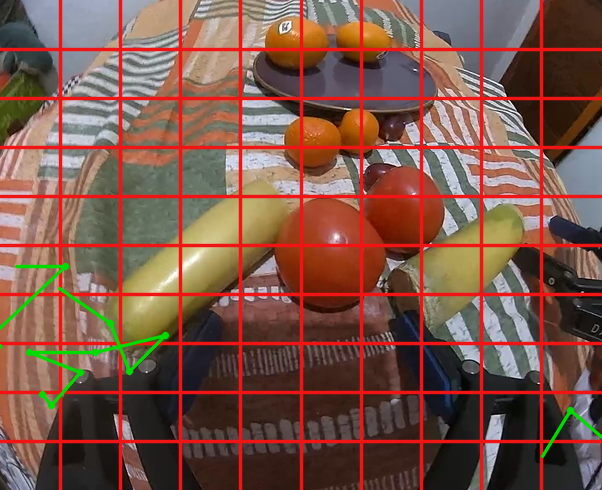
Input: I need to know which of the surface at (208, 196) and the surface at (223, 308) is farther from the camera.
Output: It's the surface at (208, 196).
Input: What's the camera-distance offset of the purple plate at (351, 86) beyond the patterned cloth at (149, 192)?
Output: 6.5 cm behind.
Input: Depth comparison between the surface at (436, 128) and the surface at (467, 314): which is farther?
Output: Looks like the surface at (436, 128).
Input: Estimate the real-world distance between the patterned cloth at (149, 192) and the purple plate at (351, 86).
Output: About 20.9 cm.
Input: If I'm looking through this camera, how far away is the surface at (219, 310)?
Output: Estimated at 12.2 cm.
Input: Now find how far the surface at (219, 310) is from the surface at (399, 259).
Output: My estimate is 10.1 cm.
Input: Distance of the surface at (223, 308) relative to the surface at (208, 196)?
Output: Just about 7.4 cm.
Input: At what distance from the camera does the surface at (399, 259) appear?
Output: About 14.0 cm from the camera.
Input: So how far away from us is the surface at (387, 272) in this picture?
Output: Approximately 13.6 cm.
